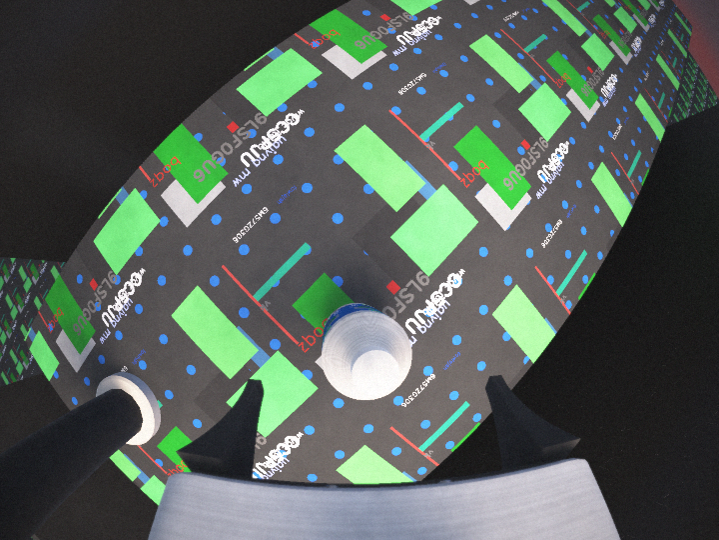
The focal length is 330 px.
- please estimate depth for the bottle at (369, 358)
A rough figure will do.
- Roughly 198 mm.
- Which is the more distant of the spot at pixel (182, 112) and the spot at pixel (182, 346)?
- The spot at pixel (182, 112), I'd say.
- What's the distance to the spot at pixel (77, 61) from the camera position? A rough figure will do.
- Somewhere near 255 mm.
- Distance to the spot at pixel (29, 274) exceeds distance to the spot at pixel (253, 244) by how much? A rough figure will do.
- Close to 755 mm.
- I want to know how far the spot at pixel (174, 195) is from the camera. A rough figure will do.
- I'd estimate 321 mm.
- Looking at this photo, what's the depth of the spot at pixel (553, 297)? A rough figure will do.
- Estimated at 363 mm.
